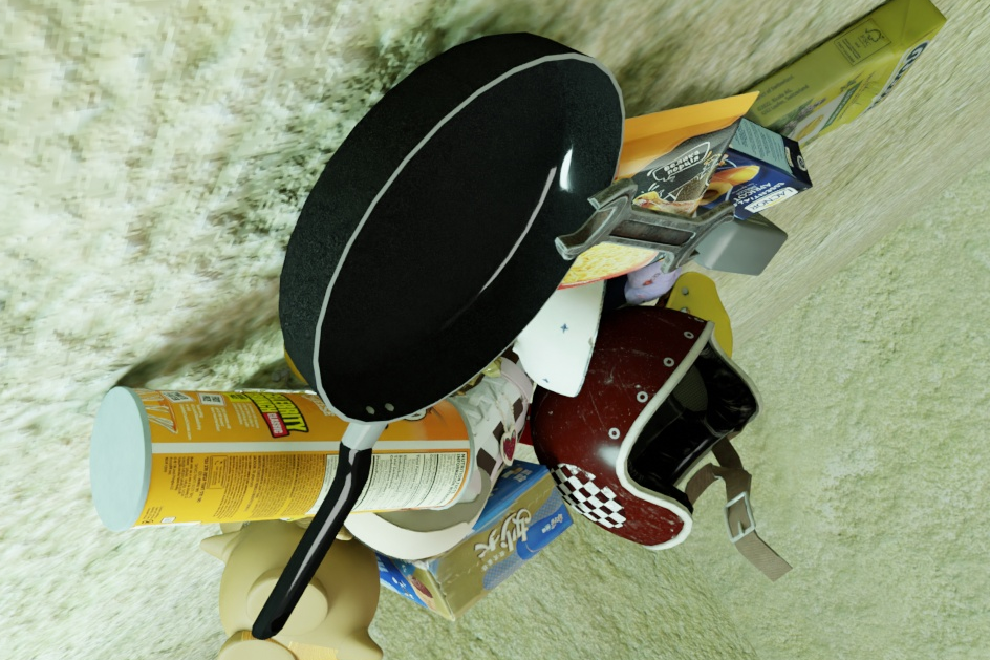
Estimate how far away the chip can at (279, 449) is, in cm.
56.7
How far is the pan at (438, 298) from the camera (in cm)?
48.7
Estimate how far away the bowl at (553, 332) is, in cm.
82.3
